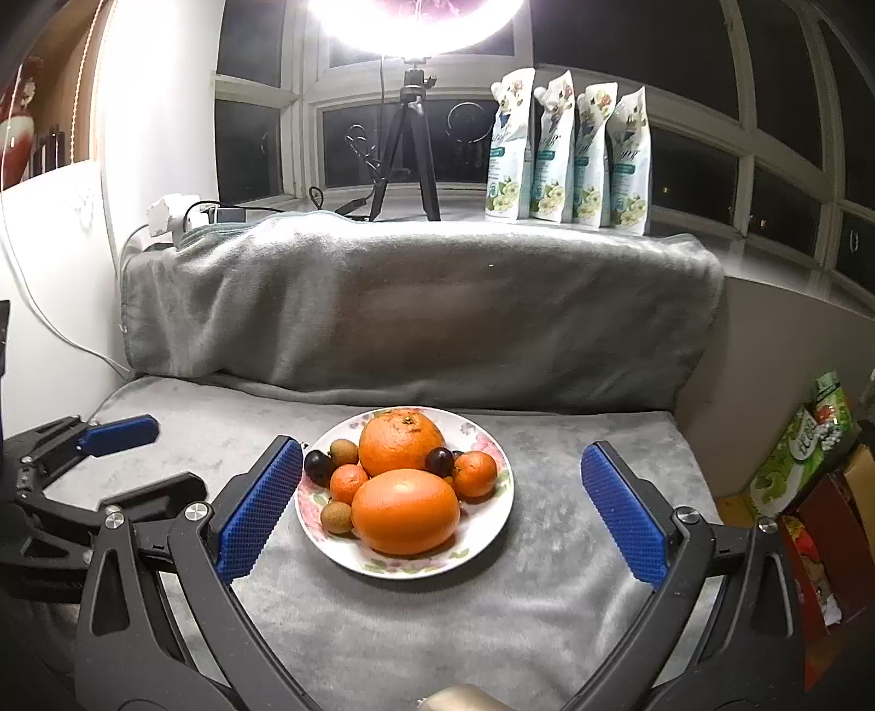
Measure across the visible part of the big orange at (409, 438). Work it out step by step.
Real size ≈ 7.0 cm
Edge pixels: (358, 446), (441, 434)
Apparent size = √((441 - 358)² + (446 - 434)²) = 84 px
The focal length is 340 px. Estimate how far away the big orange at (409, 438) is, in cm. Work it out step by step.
Distance from the camera = focal length × real size / apparent size = 340 × 7.0 / 84 = 28.3 cm
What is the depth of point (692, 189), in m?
0.865
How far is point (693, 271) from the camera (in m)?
0.271
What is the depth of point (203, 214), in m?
0.351
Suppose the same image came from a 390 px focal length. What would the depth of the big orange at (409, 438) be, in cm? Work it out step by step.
Distance from the camera = focal length × real size / apparent size = 390 × 7.0 / 84 = 32.5 cm
